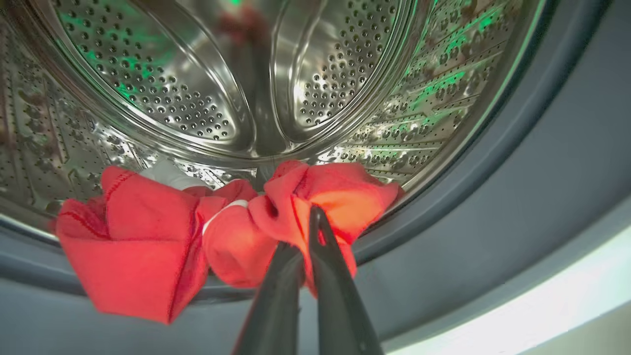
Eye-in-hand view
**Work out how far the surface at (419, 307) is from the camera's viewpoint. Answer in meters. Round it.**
Approx. 0.14 meters.

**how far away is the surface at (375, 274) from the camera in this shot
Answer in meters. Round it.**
Approx. 0.17 meters.

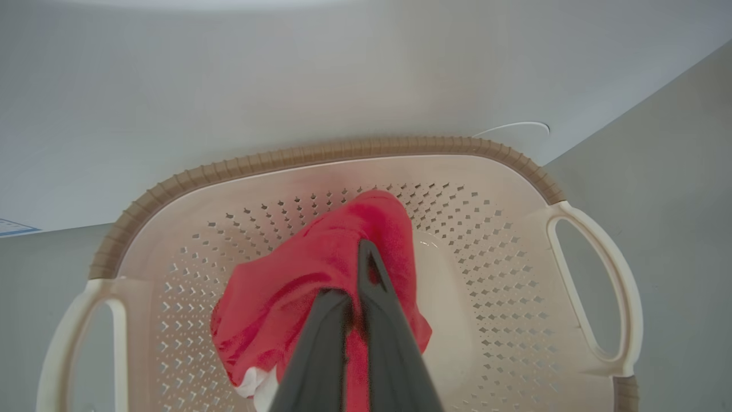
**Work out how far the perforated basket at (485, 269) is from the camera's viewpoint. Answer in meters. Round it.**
Approx. 0.27 meters.

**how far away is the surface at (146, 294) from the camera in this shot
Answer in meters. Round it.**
Approx. 0.17 meters.

